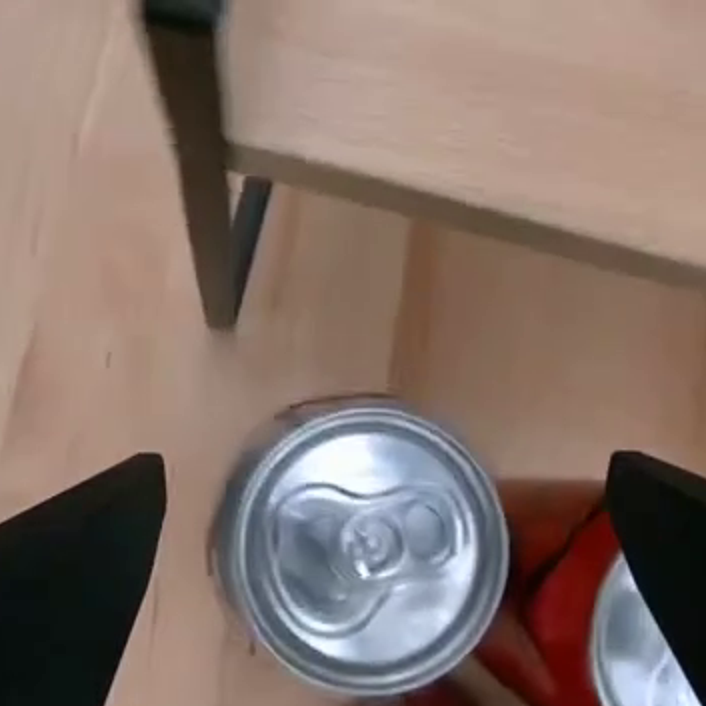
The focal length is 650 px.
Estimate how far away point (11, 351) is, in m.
0.242
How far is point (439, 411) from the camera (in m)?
0.258
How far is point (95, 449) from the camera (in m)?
0.240
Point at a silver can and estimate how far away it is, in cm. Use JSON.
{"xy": [363, 527], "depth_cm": 12.6}
